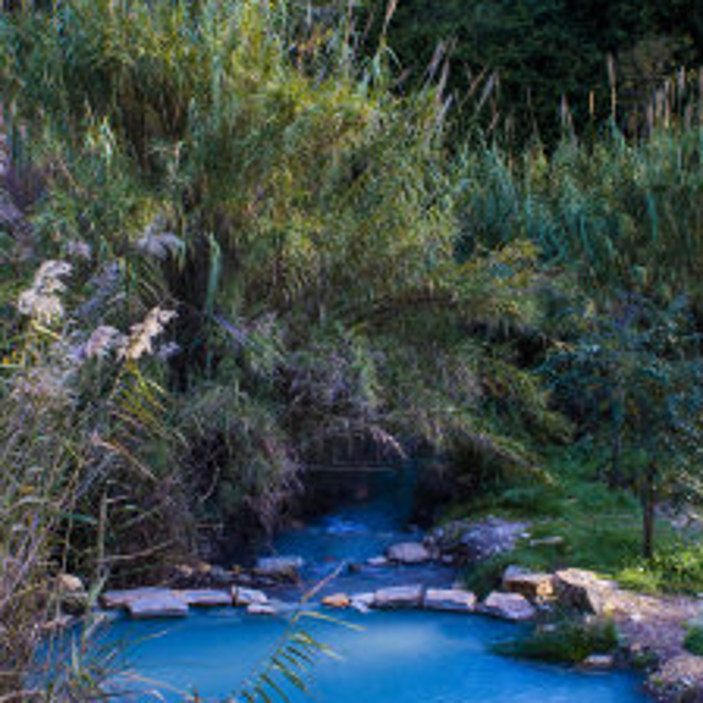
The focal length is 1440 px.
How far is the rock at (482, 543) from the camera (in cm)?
595.9
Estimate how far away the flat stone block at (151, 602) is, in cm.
514.1
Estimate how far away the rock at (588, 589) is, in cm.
514.5
